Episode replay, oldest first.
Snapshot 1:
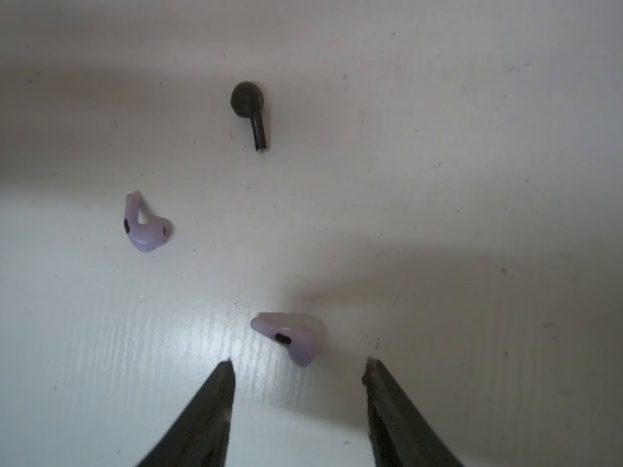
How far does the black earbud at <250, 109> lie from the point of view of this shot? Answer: 124 millimetres
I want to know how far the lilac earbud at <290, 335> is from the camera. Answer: 118 millimetres
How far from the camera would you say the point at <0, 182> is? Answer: 152 millimetres
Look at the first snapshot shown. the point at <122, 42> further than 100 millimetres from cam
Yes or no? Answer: yes
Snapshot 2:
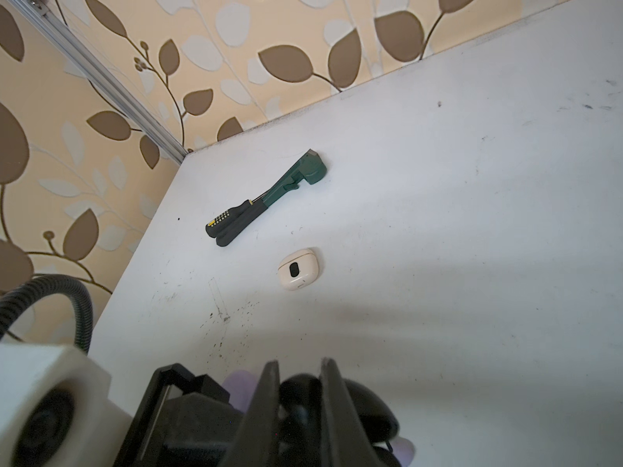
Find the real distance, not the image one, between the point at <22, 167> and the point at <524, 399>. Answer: 800 millimetres
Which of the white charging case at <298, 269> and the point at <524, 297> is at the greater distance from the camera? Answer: the white charging case at <298, 269>
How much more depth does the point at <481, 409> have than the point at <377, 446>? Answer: 109 millimetres
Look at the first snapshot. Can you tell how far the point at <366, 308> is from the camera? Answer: 125 millimetres
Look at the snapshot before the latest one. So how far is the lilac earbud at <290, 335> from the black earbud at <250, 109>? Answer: 101 millimetres
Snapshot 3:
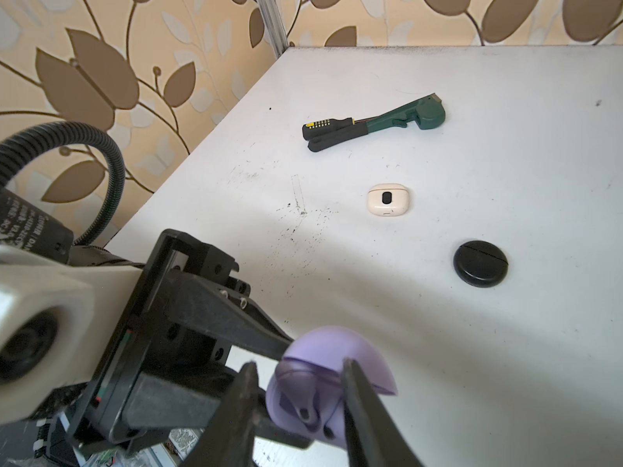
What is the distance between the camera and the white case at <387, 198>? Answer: 354 millimetres
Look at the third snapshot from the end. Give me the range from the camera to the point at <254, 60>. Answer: 136 millimetres
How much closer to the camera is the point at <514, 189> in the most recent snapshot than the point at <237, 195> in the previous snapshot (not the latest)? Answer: 174 millimetres
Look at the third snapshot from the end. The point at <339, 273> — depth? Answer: 127 millimetres
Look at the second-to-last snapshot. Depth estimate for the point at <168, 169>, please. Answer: 760 millimetres
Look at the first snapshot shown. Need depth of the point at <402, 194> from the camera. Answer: 125 millimetres
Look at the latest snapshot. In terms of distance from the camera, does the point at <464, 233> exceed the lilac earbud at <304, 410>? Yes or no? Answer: yes
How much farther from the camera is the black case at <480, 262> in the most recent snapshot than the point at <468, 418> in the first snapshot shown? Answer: 170 millimetres
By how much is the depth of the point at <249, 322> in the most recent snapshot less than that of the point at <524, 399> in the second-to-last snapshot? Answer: 82 millimetres
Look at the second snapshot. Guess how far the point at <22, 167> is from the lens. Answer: 478 millimetres
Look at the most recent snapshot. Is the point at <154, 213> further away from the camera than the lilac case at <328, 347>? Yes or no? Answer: yes
